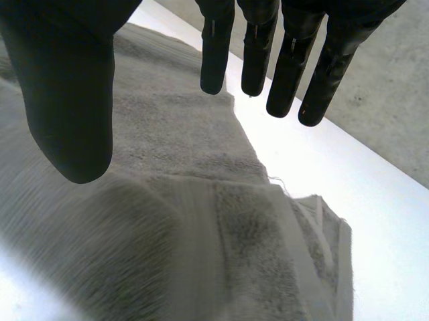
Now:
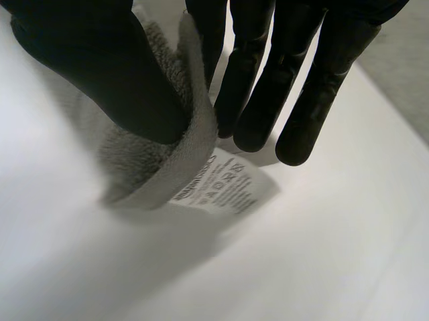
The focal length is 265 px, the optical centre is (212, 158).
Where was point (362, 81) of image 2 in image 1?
[352, 144]
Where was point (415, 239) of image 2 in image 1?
out of view
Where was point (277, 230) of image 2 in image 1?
out of view
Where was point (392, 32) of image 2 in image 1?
[364, 94]
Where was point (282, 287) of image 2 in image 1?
out of view
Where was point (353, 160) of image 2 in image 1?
[403, 246]
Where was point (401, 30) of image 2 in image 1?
[372, 91]
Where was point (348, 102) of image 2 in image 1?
[356, 171]
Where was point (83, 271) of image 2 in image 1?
out of view
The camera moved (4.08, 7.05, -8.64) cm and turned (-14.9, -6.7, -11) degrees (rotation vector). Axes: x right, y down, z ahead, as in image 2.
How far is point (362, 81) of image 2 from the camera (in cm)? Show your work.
In image 1: (352, 144)
Lens distortion: small
Without the rotation = (352, 144) rotated by (14.9, 6.7, 11) degrees = (408, 103)
Shift in x = 408 - 362 = 46 px
Pixels from centre = 408 - 212 = 196 px
Depth = (focal length * move right - pixels from centre * move ahead) / shift = (265 * 4.08 - 196 * (-8.64)) / 46 = (1081.2 - (-1693.44)) / 46 = 2774.64 / 46 = 60.3 cm
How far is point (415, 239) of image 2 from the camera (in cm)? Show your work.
In image 1: out of view, so can't triangulate
Depth by eye: about 39.0 cm
